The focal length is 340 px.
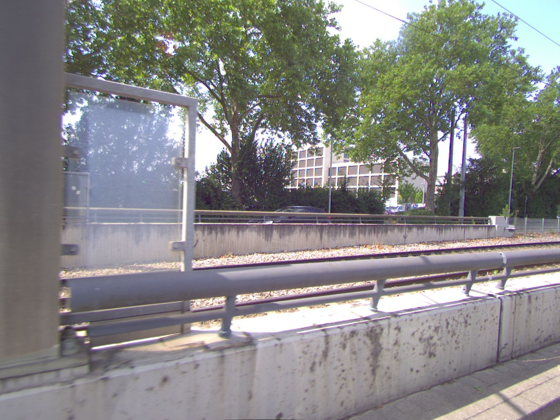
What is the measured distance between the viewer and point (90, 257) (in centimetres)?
888

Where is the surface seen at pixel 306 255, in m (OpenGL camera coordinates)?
(0.85, -1.45, -11.39)

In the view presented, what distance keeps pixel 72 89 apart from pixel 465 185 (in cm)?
4175

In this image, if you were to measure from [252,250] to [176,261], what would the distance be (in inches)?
109

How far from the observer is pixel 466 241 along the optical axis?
666 inches

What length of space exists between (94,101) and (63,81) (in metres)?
0.20

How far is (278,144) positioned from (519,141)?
3417 centimetres

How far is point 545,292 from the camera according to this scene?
370 cm

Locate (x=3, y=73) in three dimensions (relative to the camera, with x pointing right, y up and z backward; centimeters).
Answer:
(-100, 47, -121)

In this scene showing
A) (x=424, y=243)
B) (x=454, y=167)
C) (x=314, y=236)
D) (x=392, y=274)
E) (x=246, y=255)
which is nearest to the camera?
(x=392, y=274)

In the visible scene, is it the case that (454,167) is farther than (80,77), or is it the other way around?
(454,167)

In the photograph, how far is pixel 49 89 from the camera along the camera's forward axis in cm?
139

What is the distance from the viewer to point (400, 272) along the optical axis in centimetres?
916

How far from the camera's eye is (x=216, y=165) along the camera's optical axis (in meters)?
23.7

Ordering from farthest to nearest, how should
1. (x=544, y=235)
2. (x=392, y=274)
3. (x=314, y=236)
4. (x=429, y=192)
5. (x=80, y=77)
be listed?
(x=429, y=192)
(x=544, y=235)
(x=314, y=236)
(x=392, y=274)
(x=80, y=77)

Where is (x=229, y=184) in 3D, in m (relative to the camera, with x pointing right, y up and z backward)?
(-3.43, 1.64, -23.15)

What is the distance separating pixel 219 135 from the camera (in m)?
23.1

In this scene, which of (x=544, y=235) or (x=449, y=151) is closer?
(x=544, y=235)

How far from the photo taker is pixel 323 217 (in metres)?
13.6

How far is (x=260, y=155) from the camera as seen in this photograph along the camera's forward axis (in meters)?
22.7

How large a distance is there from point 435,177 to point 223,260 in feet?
104

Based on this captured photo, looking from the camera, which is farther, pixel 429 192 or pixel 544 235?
pixel 429 192

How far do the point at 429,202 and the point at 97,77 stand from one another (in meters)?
36.7
